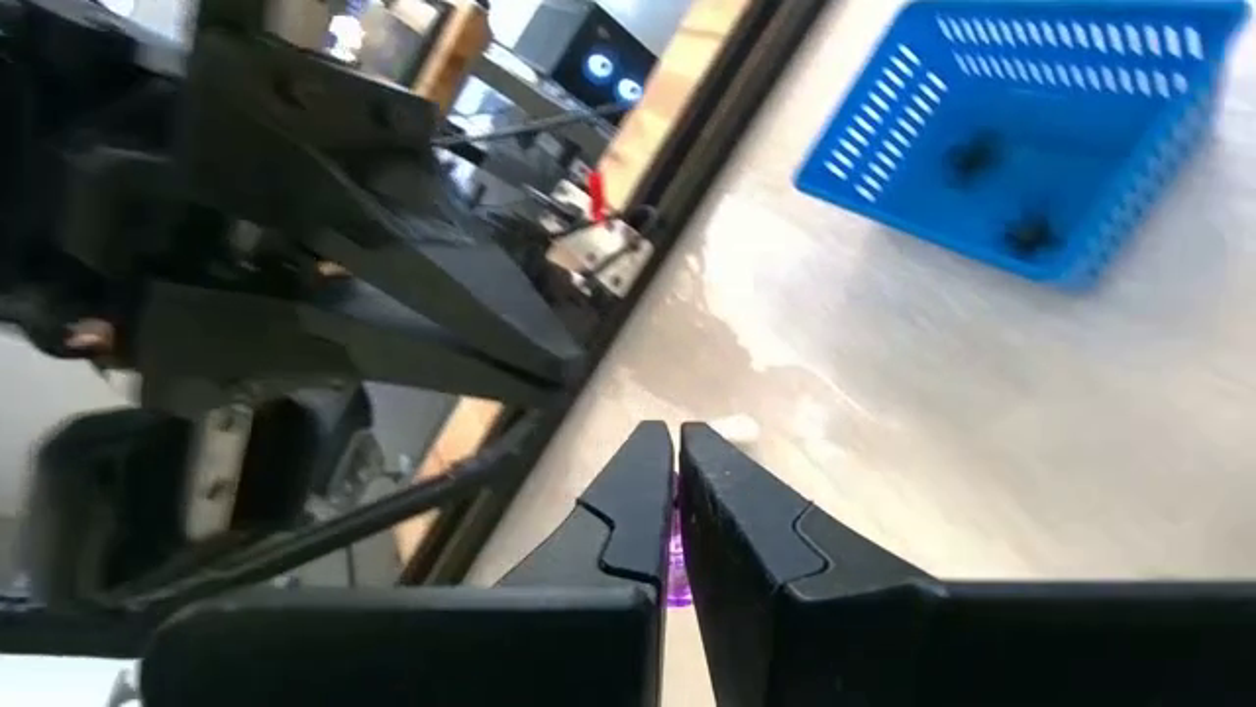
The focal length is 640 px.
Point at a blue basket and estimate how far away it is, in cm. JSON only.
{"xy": [1052, 128], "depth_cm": 30.6}
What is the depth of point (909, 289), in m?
0.340
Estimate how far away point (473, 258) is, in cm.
12.1
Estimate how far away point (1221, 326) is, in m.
0.237
